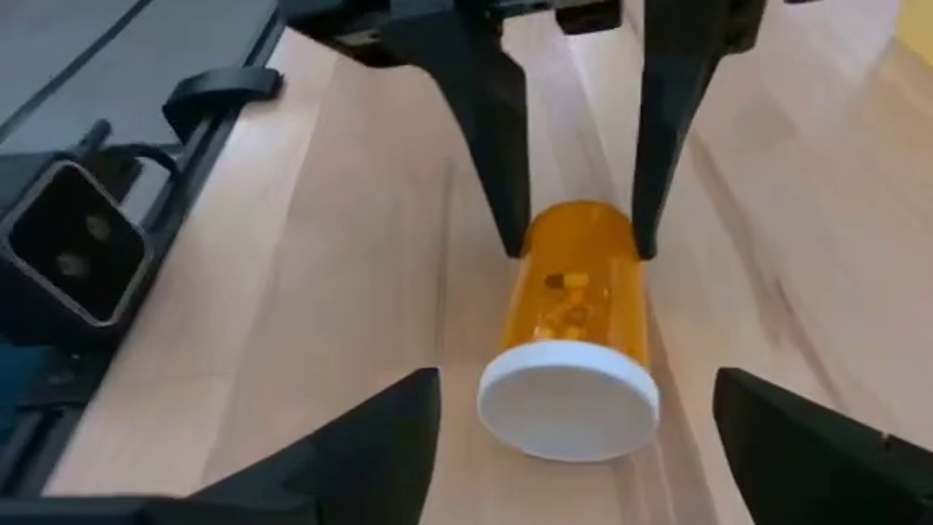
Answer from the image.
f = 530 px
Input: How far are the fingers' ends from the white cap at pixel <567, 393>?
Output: Roughly 19 millimeters.
